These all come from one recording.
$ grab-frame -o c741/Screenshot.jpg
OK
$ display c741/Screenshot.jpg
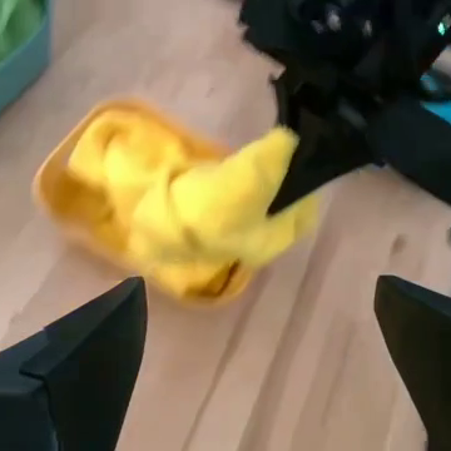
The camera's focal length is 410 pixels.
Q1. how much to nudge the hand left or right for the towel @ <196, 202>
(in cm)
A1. left: 2.6 cm

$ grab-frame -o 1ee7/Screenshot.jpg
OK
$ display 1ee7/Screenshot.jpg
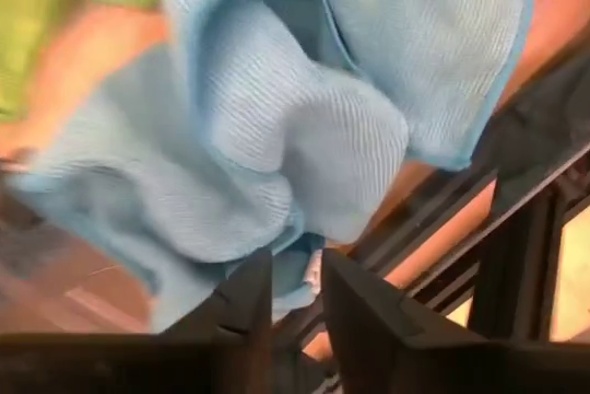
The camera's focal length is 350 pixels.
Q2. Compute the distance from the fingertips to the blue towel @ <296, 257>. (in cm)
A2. 6.4 cm

